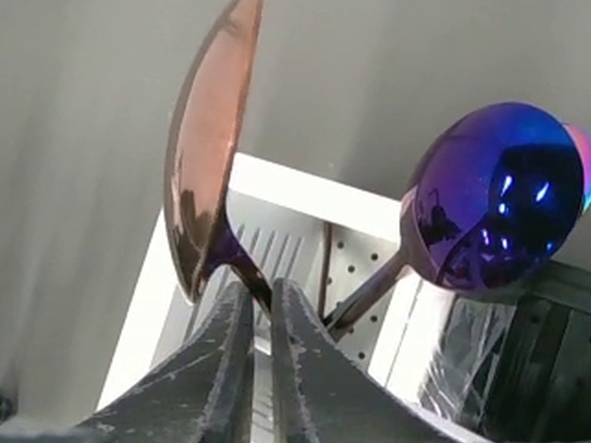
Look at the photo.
Q: Depth reading at the surface at (52,291)?
A: 0.447 meters
Q: I'd like to know which is nearer the camera: the surface at (398,388) or the surface at (267,140).
A: The surface at (398,388)
Q: What is the depth separation between the surface at (225,348) and the surface at (137,153), the farther of the two?
A: 0.326 meters
Q: Of the surface at (234,436) and the surface at (32,151), which one is farther from the camera?
A: The surface at (32,151)
